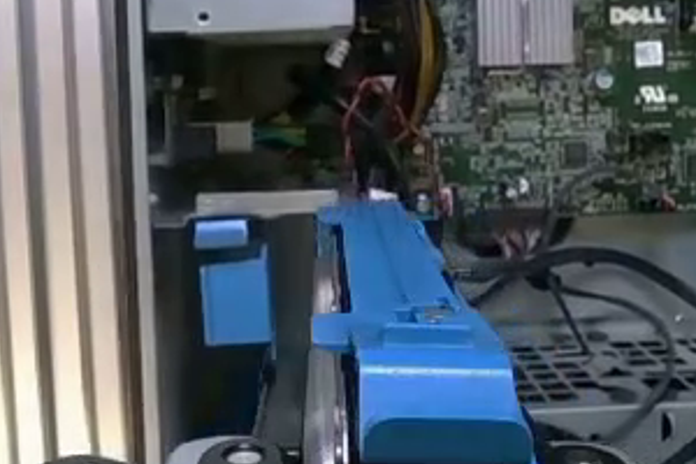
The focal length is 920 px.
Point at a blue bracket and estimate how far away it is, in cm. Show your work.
Position in the image: (228, 247)
Edges: (228, 219), (238, 344)
Size in the image = sqrt((238 - 228)**2 + (344 - 219)**2) = 125 px
True size ~ 4.0 cm
Depth = focal length * true size / size in the image = 920 * 4.0 / 125 = 29.4 cm
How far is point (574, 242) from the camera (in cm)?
45.4
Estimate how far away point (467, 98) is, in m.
0.439
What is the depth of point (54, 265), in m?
0.456
